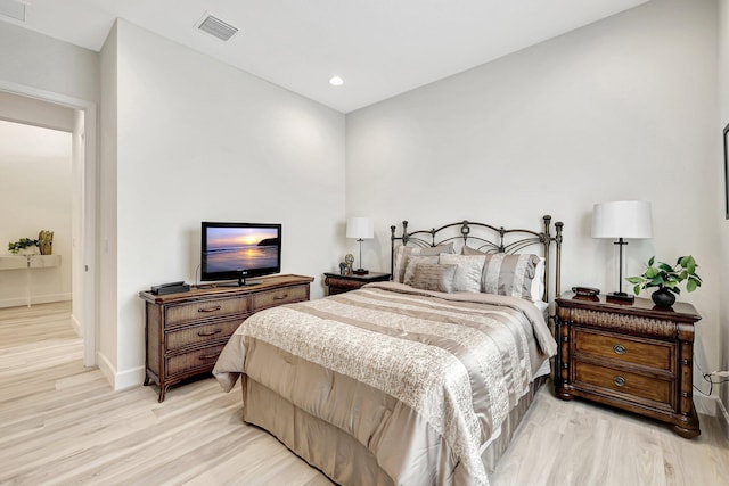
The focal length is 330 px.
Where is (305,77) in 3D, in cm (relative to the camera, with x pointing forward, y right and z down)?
(373, -67, -187)

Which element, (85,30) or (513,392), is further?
(85,30)

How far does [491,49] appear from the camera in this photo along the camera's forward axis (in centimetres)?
316

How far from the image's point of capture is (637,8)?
2.62 m

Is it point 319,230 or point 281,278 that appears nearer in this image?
point 281,278

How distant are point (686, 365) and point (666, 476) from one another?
71 cm

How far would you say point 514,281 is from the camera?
2.70 m

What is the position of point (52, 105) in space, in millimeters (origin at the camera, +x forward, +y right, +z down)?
(3895, -3689, -1632)

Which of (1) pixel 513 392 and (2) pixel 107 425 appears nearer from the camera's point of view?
(1) pixel 513 392

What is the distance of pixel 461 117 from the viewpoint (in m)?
3.60

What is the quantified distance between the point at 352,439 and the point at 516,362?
101 cm

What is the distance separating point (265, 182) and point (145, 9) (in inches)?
69.8

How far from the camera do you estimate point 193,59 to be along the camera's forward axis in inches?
125

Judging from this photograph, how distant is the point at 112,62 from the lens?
9.30 ft

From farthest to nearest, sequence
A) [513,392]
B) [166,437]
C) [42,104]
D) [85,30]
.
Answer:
1. [42,104]
2. [85,30]
3. [166,437]
4. [513,392]

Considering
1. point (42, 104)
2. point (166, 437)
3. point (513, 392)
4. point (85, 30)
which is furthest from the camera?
point (42, 104)

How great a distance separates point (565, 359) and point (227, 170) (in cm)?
353

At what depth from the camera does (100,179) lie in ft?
10.4

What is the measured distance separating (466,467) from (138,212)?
305cm

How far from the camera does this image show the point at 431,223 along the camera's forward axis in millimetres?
3865

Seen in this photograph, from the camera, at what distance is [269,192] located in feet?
12.7

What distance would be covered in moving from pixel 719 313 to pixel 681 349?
0.57m

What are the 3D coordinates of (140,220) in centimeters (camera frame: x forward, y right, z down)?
(287, -195, -20)
